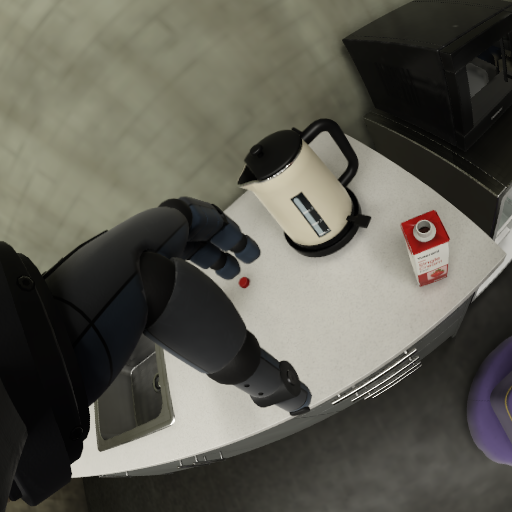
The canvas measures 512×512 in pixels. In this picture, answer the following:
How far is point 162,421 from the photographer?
0.567m

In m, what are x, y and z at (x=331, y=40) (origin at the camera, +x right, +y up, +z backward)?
(0.211, 0.601, -0.535)

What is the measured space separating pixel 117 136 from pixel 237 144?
1.082 feet

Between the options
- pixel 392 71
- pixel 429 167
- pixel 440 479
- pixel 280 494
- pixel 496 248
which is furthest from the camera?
pixel 280 494

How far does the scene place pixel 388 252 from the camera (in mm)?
437

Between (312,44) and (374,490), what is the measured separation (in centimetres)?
174.0

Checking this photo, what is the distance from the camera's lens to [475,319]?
2.951ft

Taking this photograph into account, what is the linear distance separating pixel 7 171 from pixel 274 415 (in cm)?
90.4

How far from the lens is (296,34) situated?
1.666 ft

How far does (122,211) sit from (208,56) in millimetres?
494

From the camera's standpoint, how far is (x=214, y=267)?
175mm

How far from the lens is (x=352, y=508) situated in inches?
30.81

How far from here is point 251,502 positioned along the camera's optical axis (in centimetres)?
105.9

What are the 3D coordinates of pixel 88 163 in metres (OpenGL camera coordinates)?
(-0.448, 0.247, -0.571)

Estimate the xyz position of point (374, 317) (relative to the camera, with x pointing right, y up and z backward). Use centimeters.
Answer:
(20.0, -10.4, -40.3)

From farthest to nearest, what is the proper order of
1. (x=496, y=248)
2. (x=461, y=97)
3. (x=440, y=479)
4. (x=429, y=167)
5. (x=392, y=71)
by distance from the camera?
(x=440, y=479) → (x=429, y=167) → (x=392, y=71) → (x=461, y=97) → (x=496, y=248)

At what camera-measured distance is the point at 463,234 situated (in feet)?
1.165

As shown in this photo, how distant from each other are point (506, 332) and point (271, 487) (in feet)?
4.761

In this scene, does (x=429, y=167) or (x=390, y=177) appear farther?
(x=429, y=167)

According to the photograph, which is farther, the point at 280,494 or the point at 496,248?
the point at 280,494

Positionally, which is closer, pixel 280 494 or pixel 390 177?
pixel 390 177

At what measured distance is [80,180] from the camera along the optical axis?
1.937 ft

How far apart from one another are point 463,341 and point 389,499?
2.710 feet
